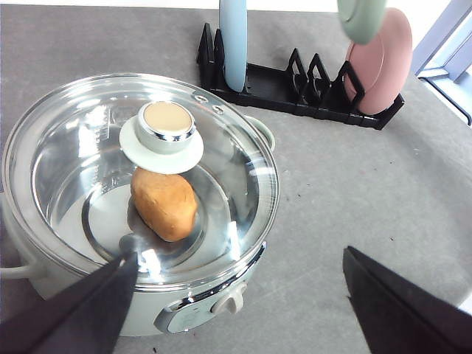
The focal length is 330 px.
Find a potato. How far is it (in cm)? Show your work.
Position in the image: (164, 200)
Endpoints: (133, 200), (195, 212)
Span in the image = sqrt((195 - 133)^2 + (212 - 200)^2) = 63 px
True span: about 6.7 cm
Distance from the camera = focal length * true span / span in the image = 330 * 6.7 / 63 = 35.1 cm
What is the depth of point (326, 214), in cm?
53.8
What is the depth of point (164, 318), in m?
0.280
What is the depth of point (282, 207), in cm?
51.7
